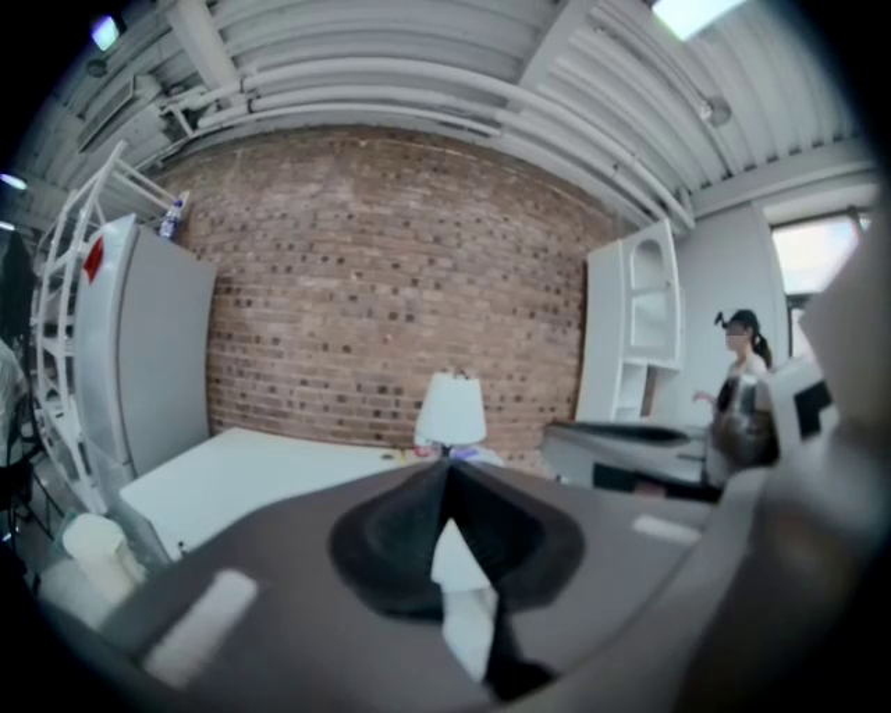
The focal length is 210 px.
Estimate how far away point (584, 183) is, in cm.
112.0
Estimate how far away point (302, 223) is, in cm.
82.6
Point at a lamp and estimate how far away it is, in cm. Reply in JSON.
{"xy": [453, 417], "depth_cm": 56.2}
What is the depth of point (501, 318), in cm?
105.8
